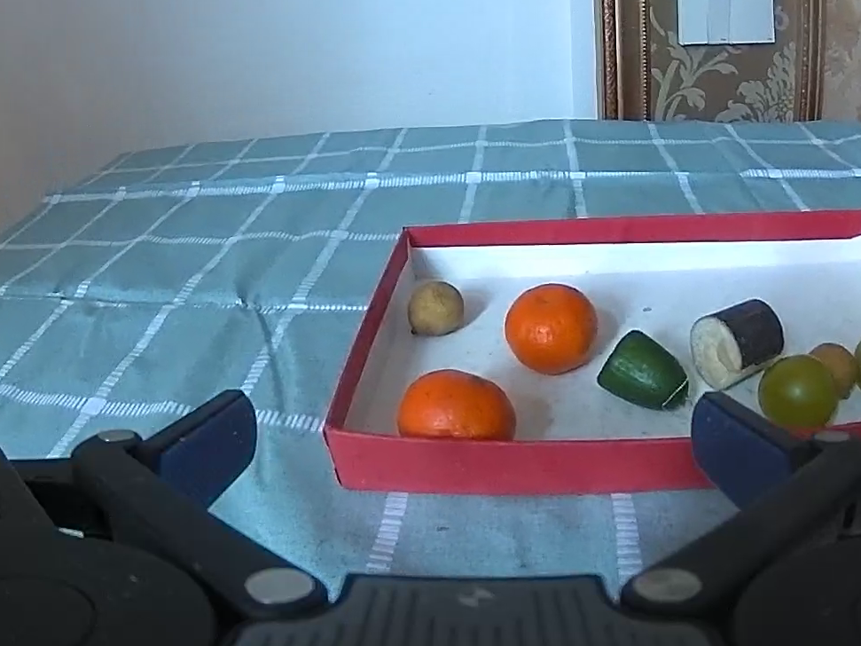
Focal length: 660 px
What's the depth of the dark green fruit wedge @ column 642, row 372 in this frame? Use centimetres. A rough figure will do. Its depth is about 28 cm.
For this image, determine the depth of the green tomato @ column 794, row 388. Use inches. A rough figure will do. Depth: 10 in.
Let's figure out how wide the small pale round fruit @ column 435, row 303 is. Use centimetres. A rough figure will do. 3 cm
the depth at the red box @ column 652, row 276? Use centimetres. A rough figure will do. Looks like 39 cm.
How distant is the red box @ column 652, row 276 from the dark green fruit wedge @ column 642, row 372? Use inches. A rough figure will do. About 5 in, straight-line.
